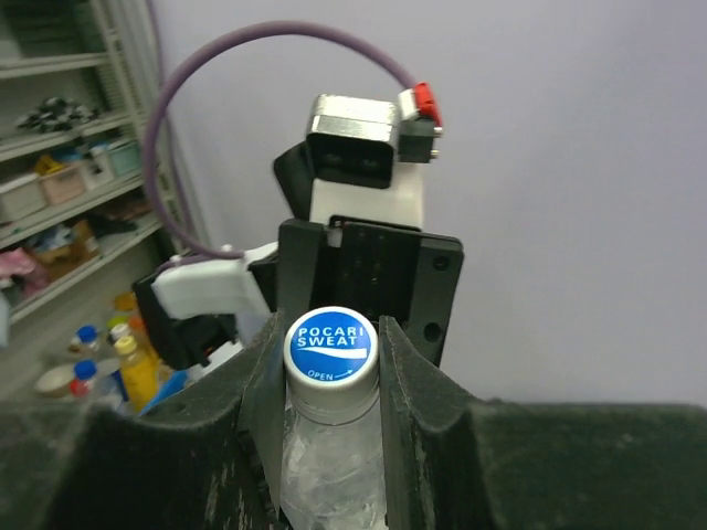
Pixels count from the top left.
How far away from the viewer does the spot at (35,17) sit in millimeters?
1972 mm
Is the spot at (129,209) in front of the spot at (289,19), as seen from the camera? Yes or no?
No
From the camera, how far is the spot at (464,86) in millimeters?
561 mm
Does the camera see the spot at (391,124) at a greater distance than the spot at (350,75)? Yes or no?
No
Tell me the distance between the spot at (289,19) and the spot at (129,209). [millimeters]
2351 mm
Tell me how far into the scene the spot at (497,269) sits, measured from the camera. [millimeters]
670 mm
